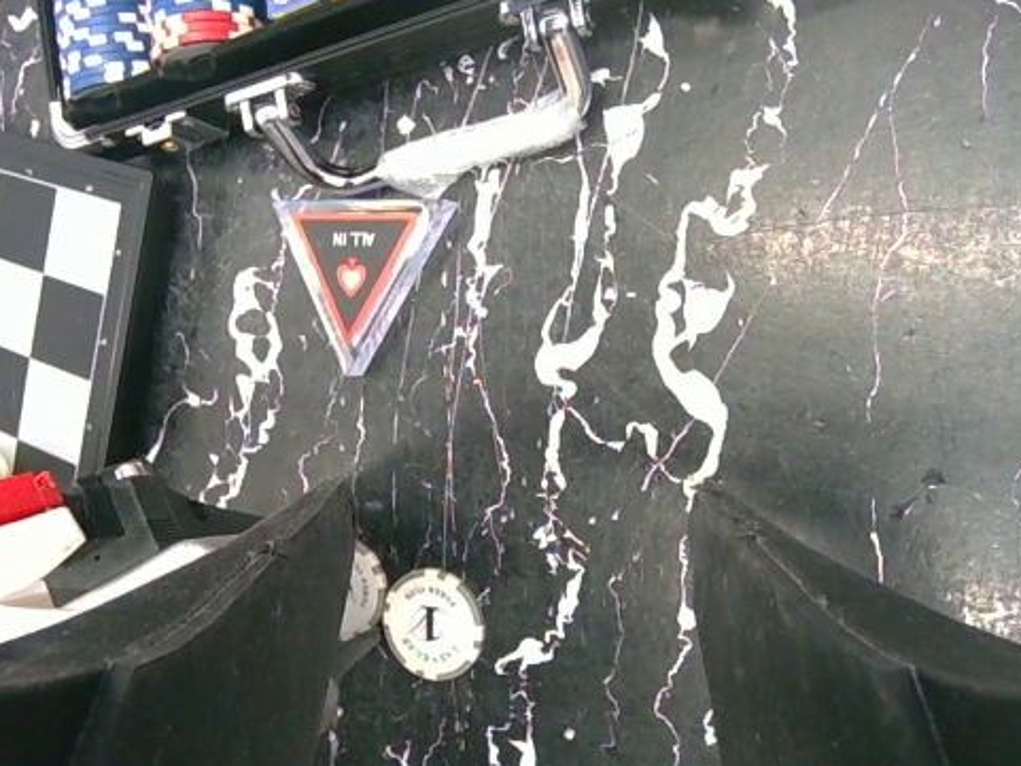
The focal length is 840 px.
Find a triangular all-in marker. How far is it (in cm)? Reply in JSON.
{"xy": [361, 249], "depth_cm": 29.2}
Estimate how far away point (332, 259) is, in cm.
29.7
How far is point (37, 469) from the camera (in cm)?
34.4
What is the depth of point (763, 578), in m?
0.102
